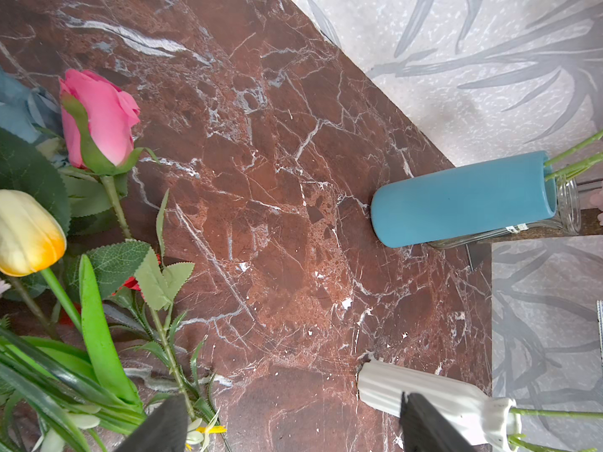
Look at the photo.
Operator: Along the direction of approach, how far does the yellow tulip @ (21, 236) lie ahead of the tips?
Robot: 2.9 inches
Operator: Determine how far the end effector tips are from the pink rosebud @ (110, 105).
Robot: 7.7 inches
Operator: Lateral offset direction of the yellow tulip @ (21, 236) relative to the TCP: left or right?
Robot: left
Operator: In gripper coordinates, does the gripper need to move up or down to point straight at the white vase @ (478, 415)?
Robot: down
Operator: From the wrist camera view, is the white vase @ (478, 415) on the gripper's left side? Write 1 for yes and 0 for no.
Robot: 0
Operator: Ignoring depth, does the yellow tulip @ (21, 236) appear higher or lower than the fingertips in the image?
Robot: higher
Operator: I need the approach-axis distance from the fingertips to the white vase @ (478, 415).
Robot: 5.1 inches
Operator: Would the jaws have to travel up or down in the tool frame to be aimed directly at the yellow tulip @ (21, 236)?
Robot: up
